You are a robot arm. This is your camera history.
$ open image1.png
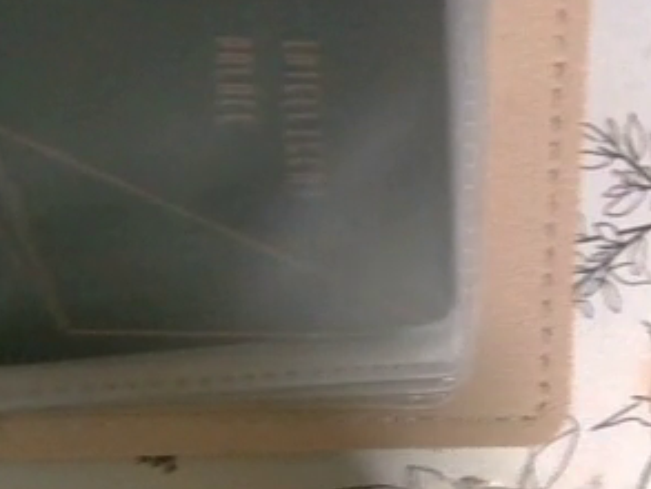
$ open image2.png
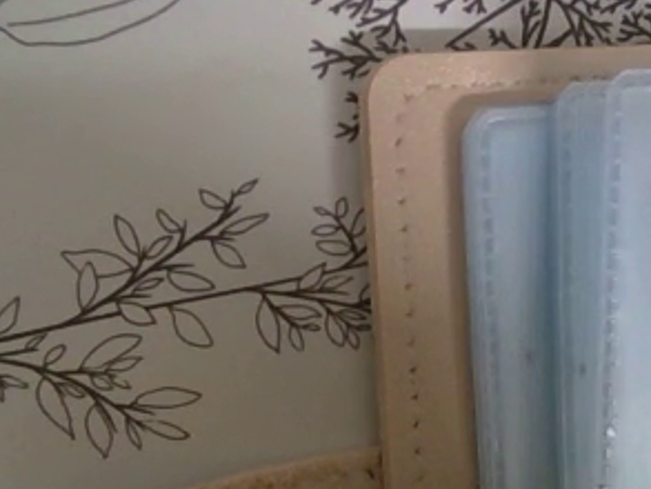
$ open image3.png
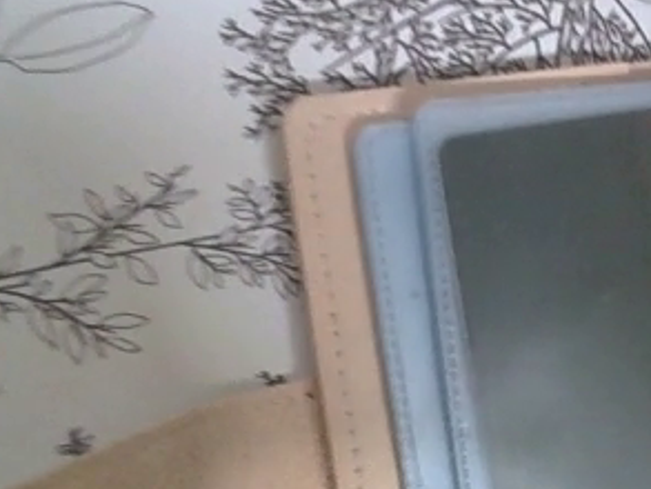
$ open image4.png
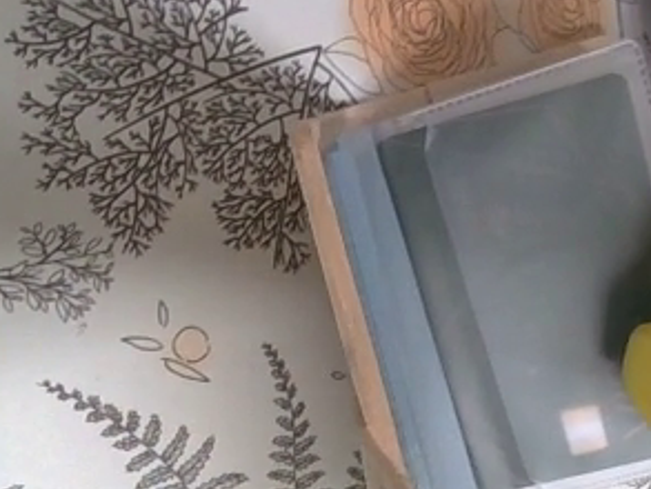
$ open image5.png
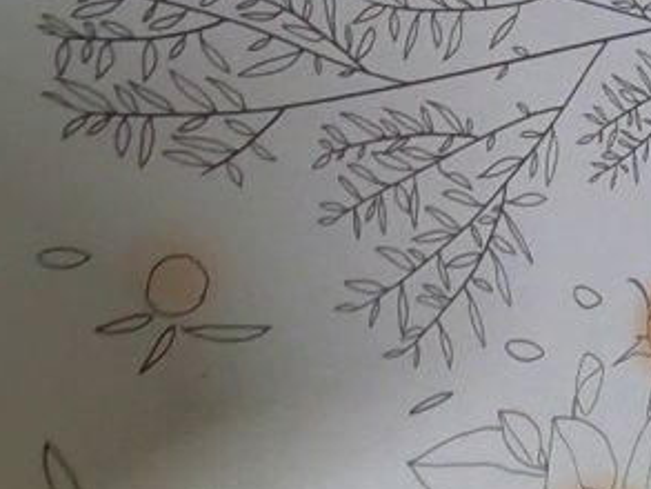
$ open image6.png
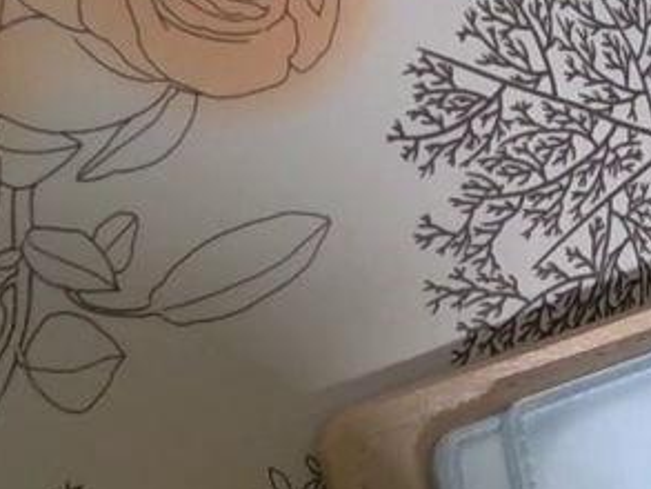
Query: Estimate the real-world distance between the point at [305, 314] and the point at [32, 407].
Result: 28mm
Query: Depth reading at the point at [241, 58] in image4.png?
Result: 178mm
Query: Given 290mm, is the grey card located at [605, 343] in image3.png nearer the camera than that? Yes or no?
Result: yes
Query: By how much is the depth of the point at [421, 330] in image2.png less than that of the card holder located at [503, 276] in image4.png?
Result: 89mm
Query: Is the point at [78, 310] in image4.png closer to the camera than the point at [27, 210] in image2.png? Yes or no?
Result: no
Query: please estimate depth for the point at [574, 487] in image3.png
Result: 139mm
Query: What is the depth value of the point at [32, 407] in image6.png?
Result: 85mm
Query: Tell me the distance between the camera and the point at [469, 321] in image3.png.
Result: 134mm
